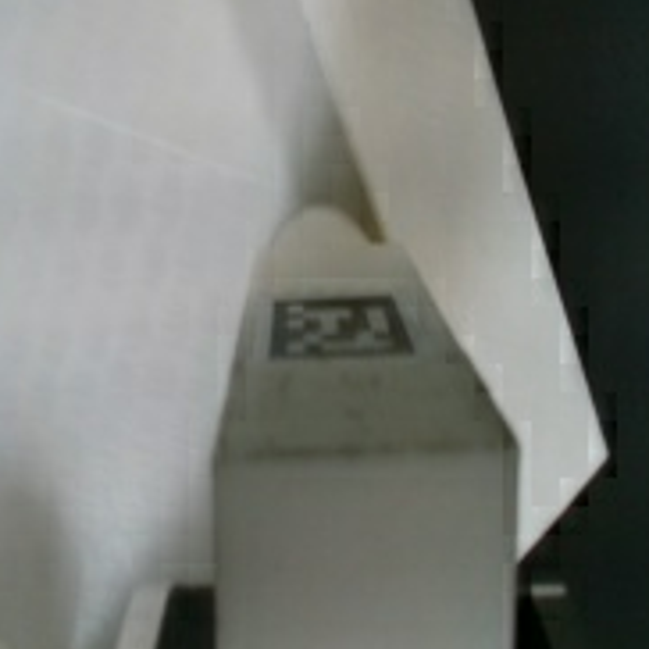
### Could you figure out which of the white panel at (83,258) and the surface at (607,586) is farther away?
the surface at (607,586)

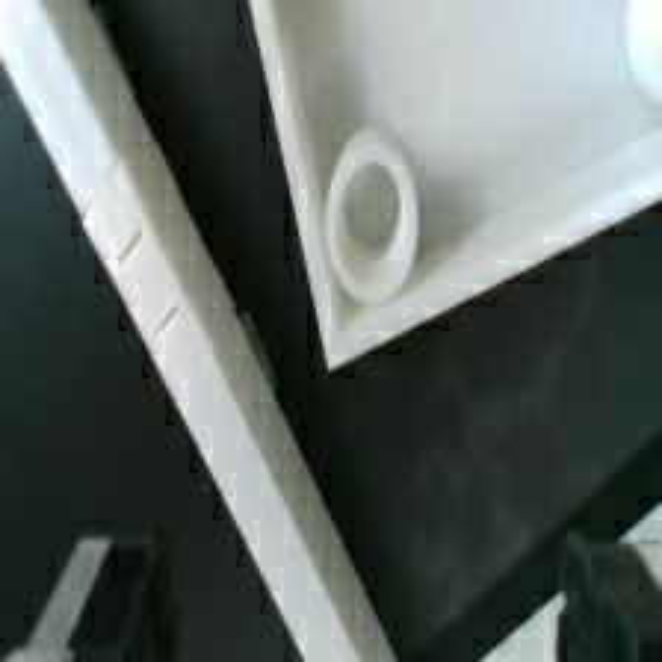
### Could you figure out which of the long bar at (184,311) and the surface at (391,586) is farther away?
the surface at (391,586)

